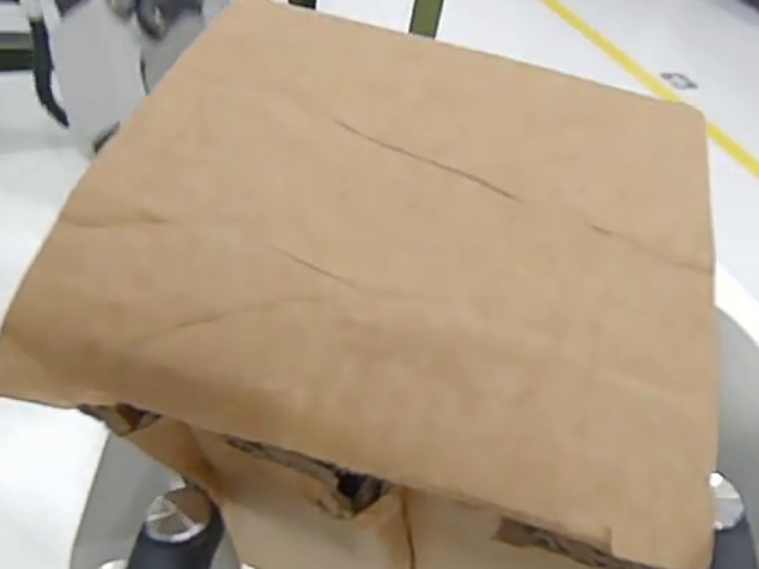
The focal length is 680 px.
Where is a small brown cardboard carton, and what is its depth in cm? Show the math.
Position in the image: (396, 290)
Endpoints: (82, 180), (716, 435)
Size in pixels = √((716 − 82)² + (435 − 180)²) = 683 px
Actual size ≈ 8.3 cm
Distance = focal length × actual size / size in pixels = 680 × 8.3 / 683 = 8.3 cm
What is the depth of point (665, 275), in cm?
8.6
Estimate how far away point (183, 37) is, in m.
0.229
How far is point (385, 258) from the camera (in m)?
0.084
